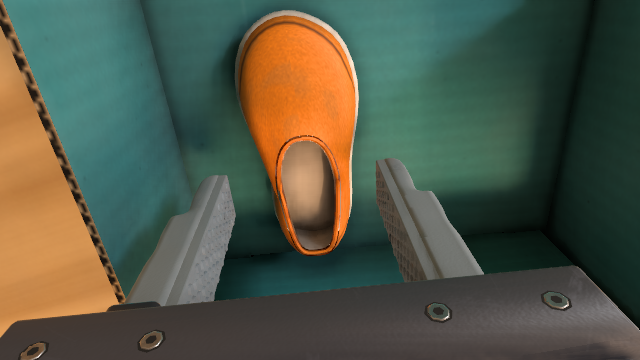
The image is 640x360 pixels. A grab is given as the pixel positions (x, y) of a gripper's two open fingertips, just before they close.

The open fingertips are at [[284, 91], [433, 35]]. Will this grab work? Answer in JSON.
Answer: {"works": false, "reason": "finger_hits_object"}

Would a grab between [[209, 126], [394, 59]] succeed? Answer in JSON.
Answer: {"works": false, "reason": "blocked"}

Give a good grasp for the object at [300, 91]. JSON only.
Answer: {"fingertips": [[239, 153], [387, 112]]}

